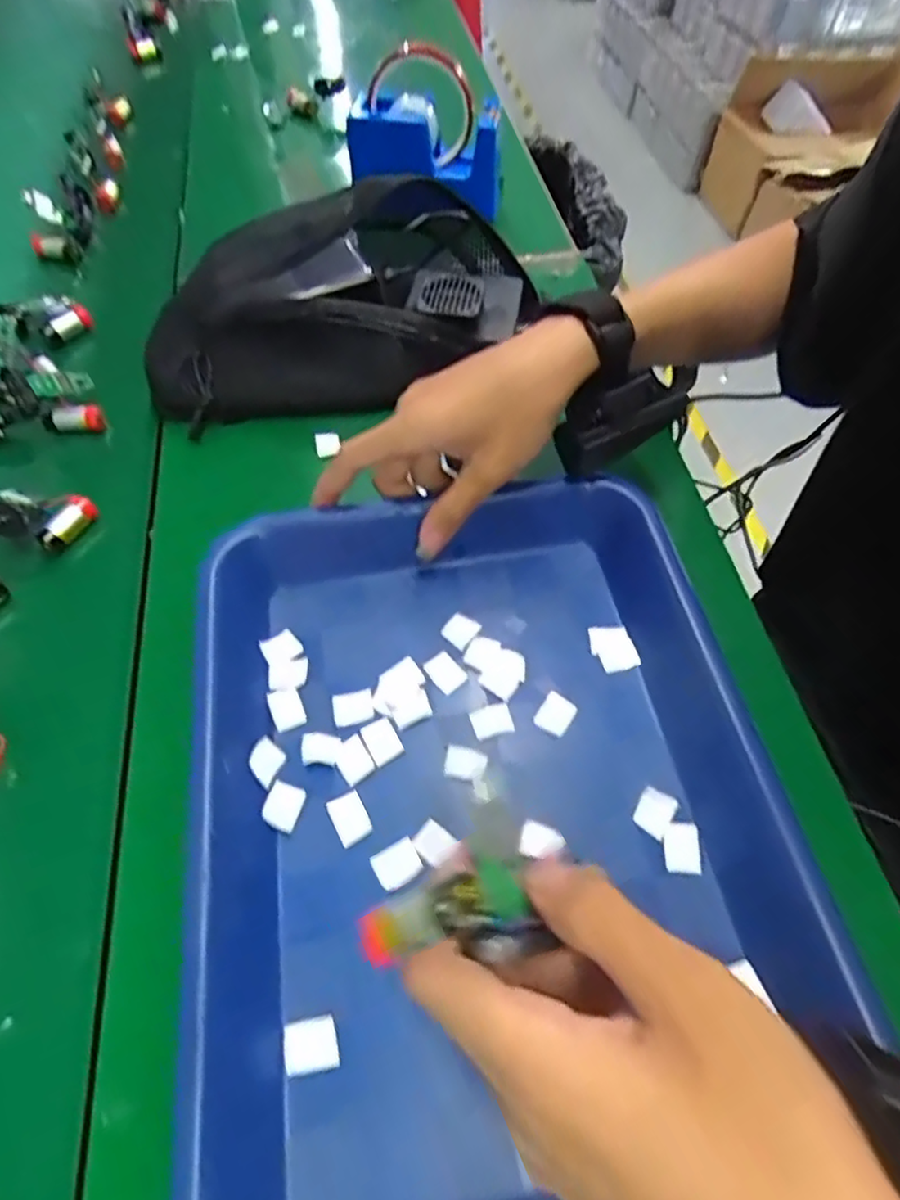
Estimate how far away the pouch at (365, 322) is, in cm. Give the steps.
Opposite edges: (146, 382), (514, 255)
Actual span ~ 27.3 cm
Apparent span = sqrt((514 - 146)**2 + (382 - 255)**2) = 389 px
Focal length ~ 650 px
Distance = focal length * actual span / apparent span = 650 * 27.3 / 389 = 45.6 cm
